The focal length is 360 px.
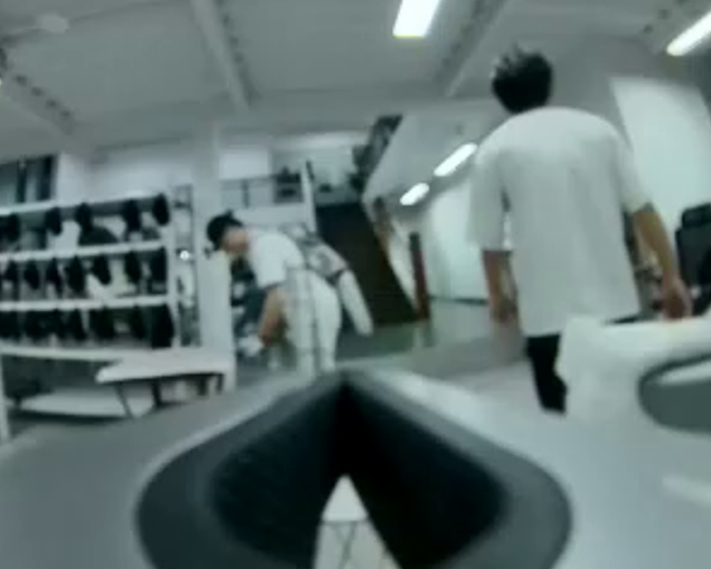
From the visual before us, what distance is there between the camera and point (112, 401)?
2721 millimetres

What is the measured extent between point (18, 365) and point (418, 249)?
5.12 m

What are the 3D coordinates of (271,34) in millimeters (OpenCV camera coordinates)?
(-628, -1826, 2210)

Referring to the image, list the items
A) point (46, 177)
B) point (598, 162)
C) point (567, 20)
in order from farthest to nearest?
1. point (46, 177)
2. point (567, 20)
3. point (598, 162)

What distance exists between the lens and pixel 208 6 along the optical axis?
5.246 ft

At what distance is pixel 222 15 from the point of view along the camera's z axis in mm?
1894

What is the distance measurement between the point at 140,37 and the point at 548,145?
2707 millimetres

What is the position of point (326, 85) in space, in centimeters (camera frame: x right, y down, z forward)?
(-27.0, -189.3, 309.8)

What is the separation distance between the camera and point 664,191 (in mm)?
2593

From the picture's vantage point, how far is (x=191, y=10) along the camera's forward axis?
180.3 centimetres

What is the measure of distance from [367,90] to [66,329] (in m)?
3.42

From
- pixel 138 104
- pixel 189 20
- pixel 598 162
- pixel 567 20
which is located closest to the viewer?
pixel 598 162

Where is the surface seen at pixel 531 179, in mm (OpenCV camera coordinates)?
(497, -274, 933)

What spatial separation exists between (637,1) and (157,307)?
4.80m

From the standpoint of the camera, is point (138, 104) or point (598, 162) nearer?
point (598, 162)

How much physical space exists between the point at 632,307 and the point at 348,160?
6.33 m

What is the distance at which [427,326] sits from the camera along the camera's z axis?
15.490 ft

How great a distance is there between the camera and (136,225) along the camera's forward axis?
98.69 inches

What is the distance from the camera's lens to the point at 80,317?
2.49m

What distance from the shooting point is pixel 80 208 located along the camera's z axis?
2370 mm

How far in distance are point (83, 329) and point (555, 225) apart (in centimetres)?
316.1

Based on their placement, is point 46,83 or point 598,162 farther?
point 46,83

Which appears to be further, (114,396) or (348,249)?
(348,249)
